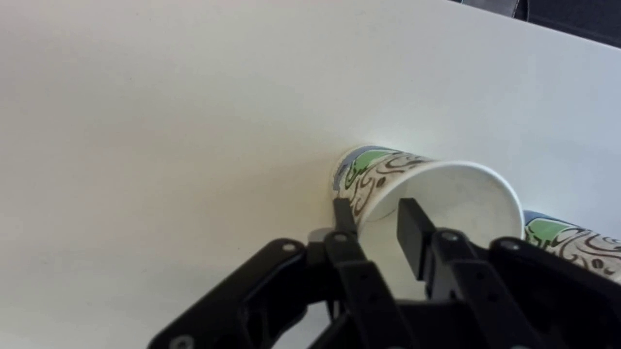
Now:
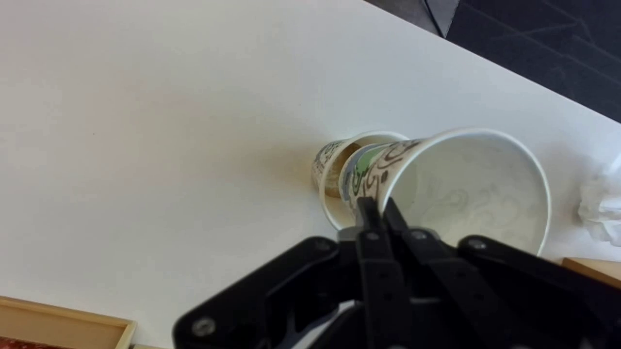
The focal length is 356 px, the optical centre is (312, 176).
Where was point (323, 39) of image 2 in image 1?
[506, 92]
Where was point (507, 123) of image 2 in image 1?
out of view
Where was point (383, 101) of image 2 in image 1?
[580, 155]
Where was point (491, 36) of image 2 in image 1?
out of view
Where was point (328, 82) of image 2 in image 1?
[511, 143]
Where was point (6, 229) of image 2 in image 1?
out of view
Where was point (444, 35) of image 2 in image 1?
out of view
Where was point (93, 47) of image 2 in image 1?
[230, 152]
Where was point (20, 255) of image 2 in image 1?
out of view
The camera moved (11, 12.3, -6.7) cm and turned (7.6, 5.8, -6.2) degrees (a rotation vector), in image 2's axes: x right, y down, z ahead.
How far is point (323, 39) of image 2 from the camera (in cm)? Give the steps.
In image 1: (506, 92)
Lens distortion: small
Corrected for the turn = (506, 92) rotated by (-7.6, -5.8, 6.2) degrees = (463, 161)
Parallax in x = 463 − 323 = 140 px
Pixels from centre = 463 − 312 = 151 px
Depth = (focal length × move right − pixels from centre × move ahead) ÷ parallax = (356 × 11 − 151 × (-6.7)) ÷ 140 = (3916 − (-1011.7)) ÷ 140 = 4927.7 ÷ 140 = 35.2 cm
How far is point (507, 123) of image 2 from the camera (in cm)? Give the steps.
In image 1: out of view, so can't triangulate
Depth by eye ≈ 40.5 cm
